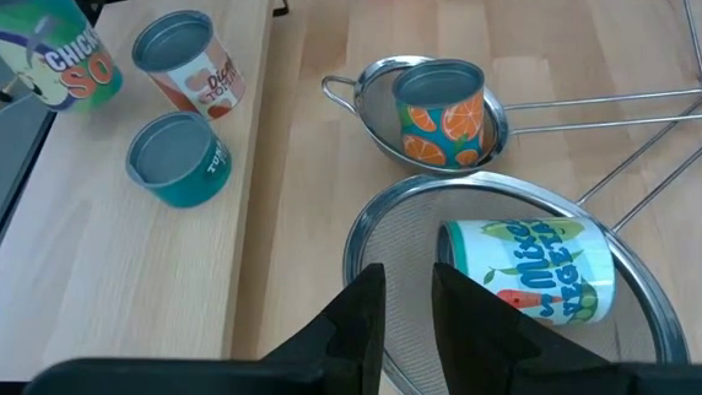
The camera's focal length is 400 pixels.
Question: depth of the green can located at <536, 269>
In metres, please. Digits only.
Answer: 0.208

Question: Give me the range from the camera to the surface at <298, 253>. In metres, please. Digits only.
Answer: 0.317

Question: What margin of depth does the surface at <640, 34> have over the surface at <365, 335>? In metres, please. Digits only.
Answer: 0.280

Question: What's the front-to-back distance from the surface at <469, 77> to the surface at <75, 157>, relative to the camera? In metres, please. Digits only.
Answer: 0.071

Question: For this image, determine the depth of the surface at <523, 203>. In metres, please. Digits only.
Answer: 0.274

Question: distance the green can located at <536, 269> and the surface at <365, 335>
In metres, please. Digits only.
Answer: 0.173

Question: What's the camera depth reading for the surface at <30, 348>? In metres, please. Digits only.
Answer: 0.269

